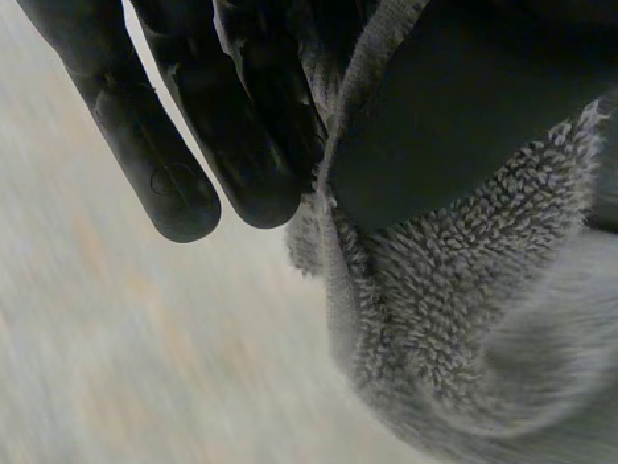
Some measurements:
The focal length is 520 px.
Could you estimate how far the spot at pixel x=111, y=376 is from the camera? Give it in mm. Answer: 565 mm
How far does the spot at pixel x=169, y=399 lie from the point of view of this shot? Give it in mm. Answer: 561 mm
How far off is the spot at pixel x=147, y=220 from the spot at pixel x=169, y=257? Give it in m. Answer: 0.052 m
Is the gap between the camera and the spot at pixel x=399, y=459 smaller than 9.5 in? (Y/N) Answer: N
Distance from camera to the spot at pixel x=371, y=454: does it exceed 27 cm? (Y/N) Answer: Y
